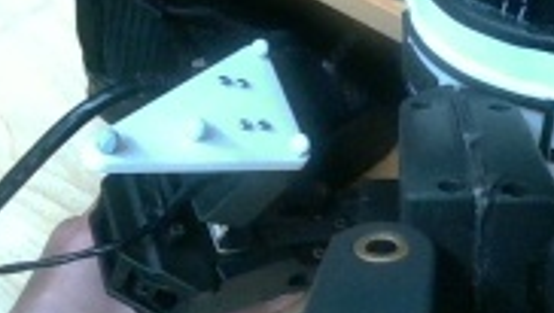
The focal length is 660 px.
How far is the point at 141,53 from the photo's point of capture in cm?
35.4

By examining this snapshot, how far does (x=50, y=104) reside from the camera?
0.451 meters

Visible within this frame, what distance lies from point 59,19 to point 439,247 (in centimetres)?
47.2

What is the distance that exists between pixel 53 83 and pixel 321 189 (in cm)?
24.1

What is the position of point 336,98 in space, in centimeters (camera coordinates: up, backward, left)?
(2.8, -32.0, -3.0)

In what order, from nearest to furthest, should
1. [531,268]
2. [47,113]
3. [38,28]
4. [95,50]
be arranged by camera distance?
[531,268]
[95,50]
[47,113]
[38,28]

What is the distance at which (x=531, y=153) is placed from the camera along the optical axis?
85 millimetres

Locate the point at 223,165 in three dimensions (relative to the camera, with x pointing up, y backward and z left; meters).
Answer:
(-0.002, -0.199, 0.015)

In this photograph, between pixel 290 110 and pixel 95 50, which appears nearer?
pixel 290 110

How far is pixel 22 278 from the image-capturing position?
0.374m

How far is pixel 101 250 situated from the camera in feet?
0.762

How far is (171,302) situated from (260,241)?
0.037m

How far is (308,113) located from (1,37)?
0.350m

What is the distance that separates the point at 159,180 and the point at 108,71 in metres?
0.147

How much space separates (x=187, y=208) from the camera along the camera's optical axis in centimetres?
24.1

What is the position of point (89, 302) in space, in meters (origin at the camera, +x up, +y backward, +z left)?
(-0.055, -0.272, 0.069)

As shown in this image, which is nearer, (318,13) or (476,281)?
(476,281)

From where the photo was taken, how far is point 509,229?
7.7 cm

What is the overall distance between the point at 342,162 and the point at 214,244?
0.370ft

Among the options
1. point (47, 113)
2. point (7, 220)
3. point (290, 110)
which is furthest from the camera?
point (47, 113)

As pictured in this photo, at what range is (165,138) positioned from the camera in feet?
0.641

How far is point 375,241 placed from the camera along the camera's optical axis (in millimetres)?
76

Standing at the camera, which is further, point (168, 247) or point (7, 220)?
point (7, 220)
